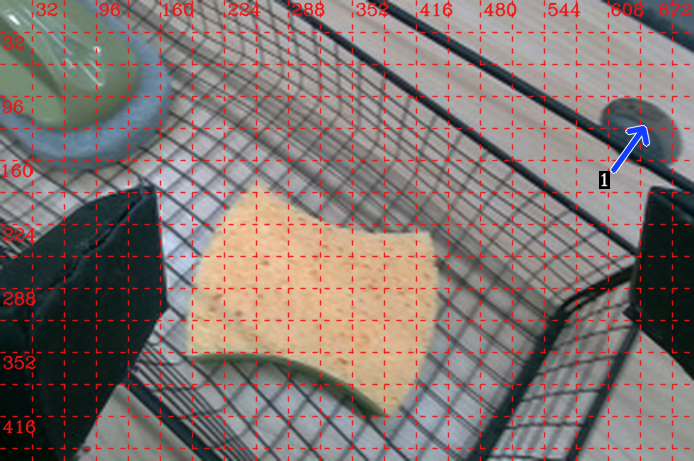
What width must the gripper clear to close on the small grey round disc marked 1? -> approximately 5 centimetres
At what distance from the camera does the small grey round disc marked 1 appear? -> approximately 32 centimetres
